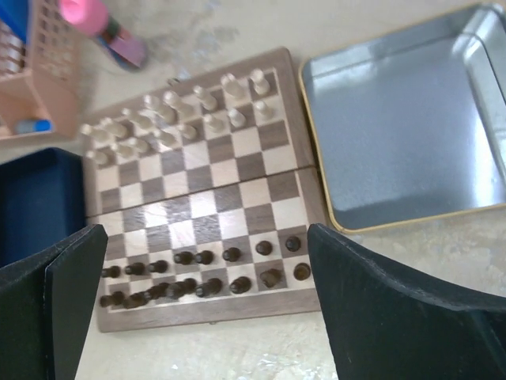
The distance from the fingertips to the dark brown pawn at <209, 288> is 229 millimeters.
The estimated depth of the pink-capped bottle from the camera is 394 millimeters.
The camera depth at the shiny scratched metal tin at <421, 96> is 351 millimeters.
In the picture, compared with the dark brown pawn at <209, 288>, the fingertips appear higher.
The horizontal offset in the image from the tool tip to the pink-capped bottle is 120 millimeters left.
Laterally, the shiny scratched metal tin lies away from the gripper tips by 220 millimeters right.
